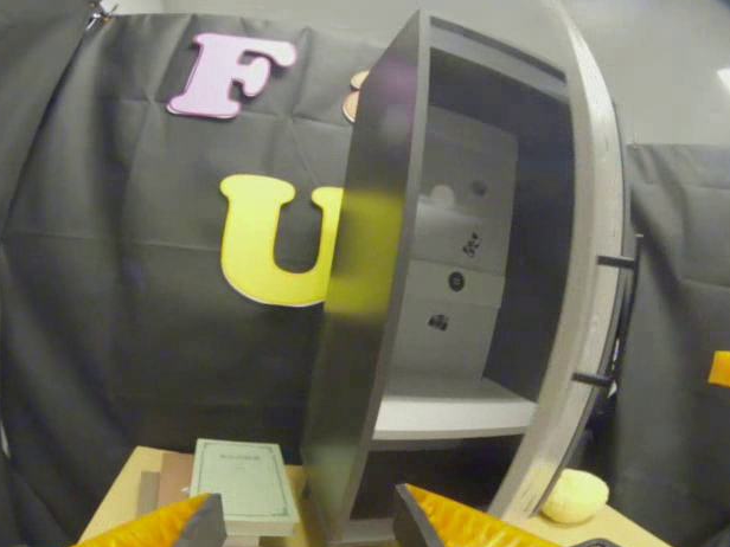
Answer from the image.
- Depth to the yellow plush toy @ (574, 495), please.
- roughly 25.6 in
- What's the depth to the bare shelf @ (454, 414)?
- roughly 20.8 in
- Point (320, 52) is further than the dark cabinet @ (372, 327) by how much?
- roughly 19.5 in
- Is point (166, 135) nearer to the point the photo was taken from than point (308, 522)? Write 1 for yes and 0 for no.
- 0
- Could you estimate how far point (346, 298) is from the camera?
- roughly 22.7 in
